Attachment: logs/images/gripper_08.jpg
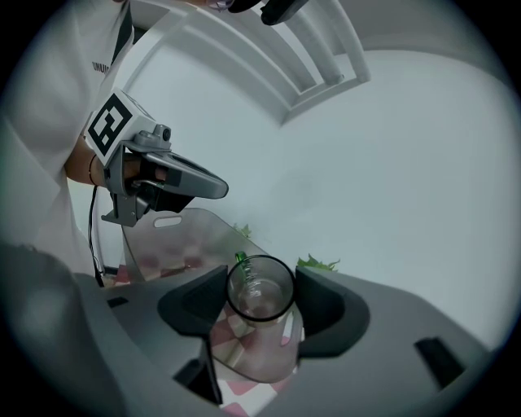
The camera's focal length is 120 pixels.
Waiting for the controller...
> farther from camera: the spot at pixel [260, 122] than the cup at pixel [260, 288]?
Yes
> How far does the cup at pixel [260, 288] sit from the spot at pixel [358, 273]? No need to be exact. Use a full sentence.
The distance of the spot at pixel [358, 273] from the cup at pixel [260, 288] is about 41 centimetres.
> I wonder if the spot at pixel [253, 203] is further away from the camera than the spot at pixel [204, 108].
Yes
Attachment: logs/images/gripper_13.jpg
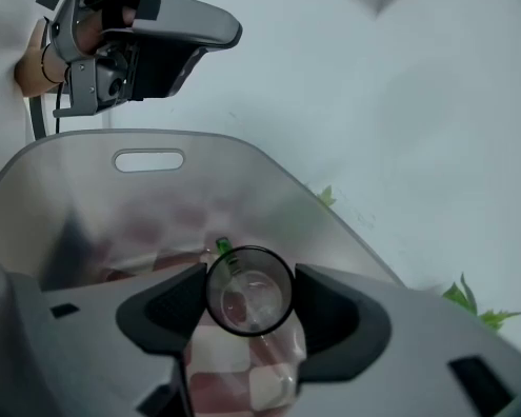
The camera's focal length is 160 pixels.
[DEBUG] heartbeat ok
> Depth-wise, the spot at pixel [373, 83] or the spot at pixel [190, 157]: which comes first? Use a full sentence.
The spot at pixel [373, 83] and the spot at pixel [190, 157] differ in depth, and the closer of them is the spot at pixel [190, 157].
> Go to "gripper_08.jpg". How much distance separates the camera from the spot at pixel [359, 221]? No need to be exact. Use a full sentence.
The range from the camera to the spot at pixel [359, 221] is 35 centimetres.
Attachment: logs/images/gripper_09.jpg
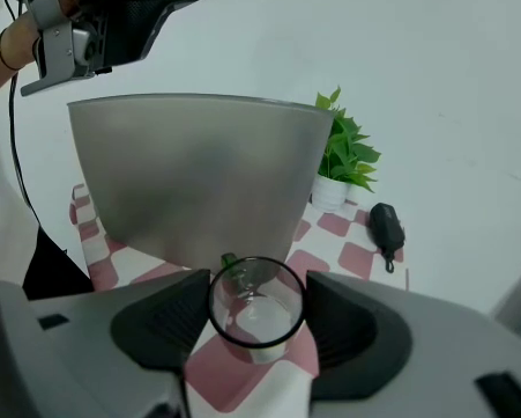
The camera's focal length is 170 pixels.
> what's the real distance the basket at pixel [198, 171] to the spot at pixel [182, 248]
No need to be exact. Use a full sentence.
The basket at pixel [198, 171] and the spot at pixel [182, 248] are 12 centimetres apart.
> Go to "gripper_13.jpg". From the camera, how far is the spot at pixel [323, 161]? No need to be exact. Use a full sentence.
The z-distance from the camera to the spot at pixel [323, 161] is 50 centimetres.
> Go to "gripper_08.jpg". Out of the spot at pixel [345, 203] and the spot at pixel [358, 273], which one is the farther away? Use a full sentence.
Between the spot at pixel [345, 203] and the spot at pixel [358, 273], the greater distance from the camera belongs to the spot at pixel [345, 203].
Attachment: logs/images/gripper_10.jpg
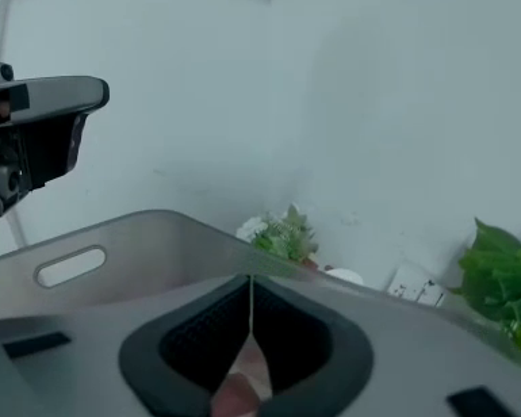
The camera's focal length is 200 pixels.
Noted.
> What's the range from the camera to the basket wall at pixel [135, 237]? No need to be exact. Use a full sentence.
The range from the camera to the basket wall at pixel [135, 237] is 22 centimetres.
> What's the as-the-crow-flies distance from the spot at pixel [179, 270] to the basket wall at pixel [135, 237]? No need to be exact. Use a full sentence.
The direct distance between the spot at pixel [179, 270] and the basket wall at pixel [135, 237] works out to 8 centimetres.
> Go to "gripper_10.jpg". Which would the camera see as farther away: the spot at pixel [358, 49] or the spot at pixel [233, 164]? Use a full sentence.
Of the spot at pixel [358, 49] and the spot at pixel [233, 164], the more remote from the camera is the spot at pixel [233, 164].
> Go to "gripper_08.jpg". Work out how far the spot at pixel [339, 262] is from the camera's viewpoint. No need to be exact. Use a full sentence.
The spot at pixel [339, 262] lies at roughly 36 centimetres from the camera.
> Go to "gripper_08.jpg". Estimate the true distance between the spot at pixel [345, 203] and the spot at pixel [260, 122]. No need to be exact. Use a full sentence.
Between the spot at pixel [345, 203] and the spot at pixel [260, 122], the distance is 64 centimetres.
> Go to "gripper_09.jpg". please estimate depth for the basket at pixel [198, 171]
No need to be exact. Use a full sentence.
The basket at pixel [198, 171] is at a depth of 15 centimetres.
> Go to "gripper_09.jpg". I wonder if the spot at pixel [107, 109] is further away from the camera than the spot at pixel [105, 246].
No
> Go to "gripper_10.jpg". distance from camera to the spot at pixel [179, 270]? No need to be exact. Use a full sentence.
The distance from the camera to the spot at pixel [179, 270] is 27 centimetres.
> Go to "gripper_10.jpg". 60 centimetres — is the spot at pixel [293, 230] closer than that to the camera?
Yes
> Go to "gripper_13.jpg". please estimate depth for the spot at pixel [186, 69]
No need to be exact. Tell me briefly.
The spot at pixel [186, 69] sits 10 centimetres from the camera.
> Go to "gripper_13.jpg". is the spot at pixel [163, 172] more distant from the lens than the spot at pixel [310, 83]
No
